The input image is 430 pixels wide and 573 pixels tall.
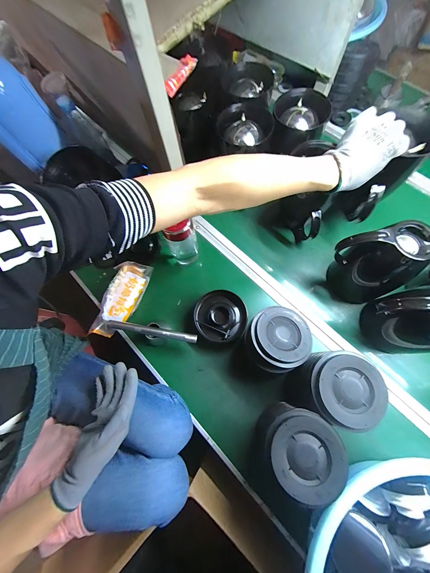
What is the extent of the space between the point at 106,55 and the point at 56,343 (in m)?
0.544

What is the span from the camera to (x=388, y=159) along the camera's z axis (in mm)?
333

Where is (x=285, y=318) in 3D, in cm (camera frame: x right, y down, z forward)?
(14.1, 6.5, 44.0)

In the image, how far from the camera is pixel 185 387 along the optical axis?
19.92 inches

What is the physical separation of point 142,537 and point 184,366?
33.2cm

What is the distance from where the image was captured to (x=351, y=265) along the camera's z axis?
18.86 inches

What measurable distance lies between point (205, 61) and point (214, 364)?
2.499 ft

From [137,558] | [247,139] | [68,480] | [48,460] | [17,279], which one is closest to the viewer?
[17,279]

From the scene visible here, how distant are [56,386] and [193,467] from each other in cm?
34.9

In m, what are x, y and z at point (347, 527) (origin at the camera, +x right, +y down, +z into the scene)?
(0.208, 0.380, 0.344)

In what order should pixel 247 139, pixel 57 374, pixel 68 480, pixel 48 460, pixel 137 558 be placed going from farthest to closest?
pixel 137 558 > pixel 247 139 > pixel 57 374 > pixel 48 460 > pixel 68 480

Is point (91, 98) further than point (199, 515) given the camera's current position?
No

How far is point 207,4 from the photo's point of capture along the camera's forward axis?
1.258ft

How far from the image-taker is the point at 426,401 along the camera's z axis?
19.60 inches

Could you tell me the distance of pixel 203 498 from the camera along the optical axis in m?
0.469

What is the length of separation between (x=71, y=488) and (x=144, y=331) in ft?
0.855

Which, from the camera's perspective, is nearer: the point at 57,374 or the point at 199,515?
the point at 57,374

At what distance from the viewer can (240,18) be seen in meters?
0.714

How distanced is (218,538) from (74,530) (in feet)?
1.412

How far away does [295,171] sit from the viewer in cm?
31.8

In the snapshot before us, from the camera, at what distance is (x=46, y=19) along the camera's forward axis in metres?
0.414

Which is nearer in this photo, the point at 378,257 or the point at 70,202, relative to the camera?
the point at 70,202

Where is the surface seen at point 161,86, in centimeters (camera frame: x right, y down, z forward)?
(-8.3, -31.4, 34.4)
